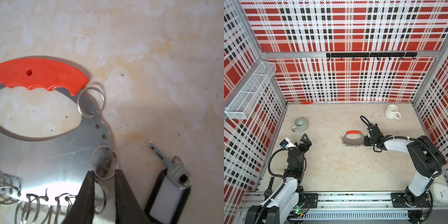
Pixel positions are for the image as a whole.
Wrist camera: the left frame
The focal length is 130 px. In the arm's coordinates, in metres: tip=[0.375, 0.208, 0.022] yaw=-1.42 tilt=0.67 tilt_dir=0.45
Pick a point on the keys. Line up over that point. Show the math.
Keys: pixel (174, 172)
Where the gripper would land: (105, 177)
Offset right in the picture ≈ 0.052 m
Offset up in the picture ≈ 0.007 m
Picture right, in the arm's axes = (cos(yaw), sin(yaw)) = (cos(-1.42), sin(-1.42)) = (0.150, -0.989)
Picture up, in the arm's axes = (-sin(yaw), cos(yaw)) = (0.989, 0.150)
Move = offset right * picture right + offset up * picture up = 0.052 * (0.150, -0.989) + 0.007 * (0.989, 0.150) = (0.015, -0.050) m
New position = tip + move = (0.375, 0.208) + (0.015, -0.050) = (0.390, 0.158) m
Distance to move = sqrt(0.015^2 + (-0.050)^2) = 0.052 m
Lined up to begin with (within 0.02 m)? 0.052 >= 0.02, so no
